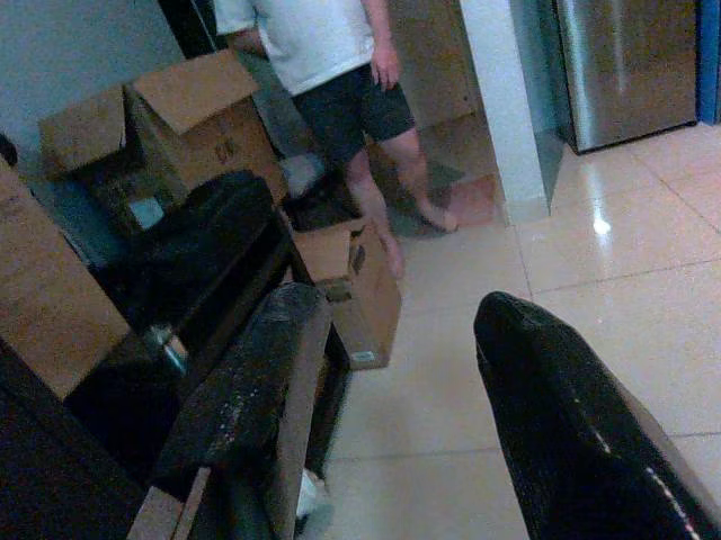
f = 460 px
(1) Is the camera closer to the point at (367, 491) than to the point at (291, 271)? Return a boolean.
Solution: true
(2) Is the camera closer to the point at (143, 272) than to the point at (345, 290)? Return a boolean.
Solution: true
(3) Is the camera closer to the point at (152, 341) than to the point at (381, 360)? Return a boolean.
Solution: true
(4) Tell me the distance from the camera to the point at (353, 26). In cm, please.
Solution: approx. 137.2 centimeters
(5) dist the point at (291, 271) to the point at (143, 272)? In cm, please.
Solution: approx. 35.0 centimeters
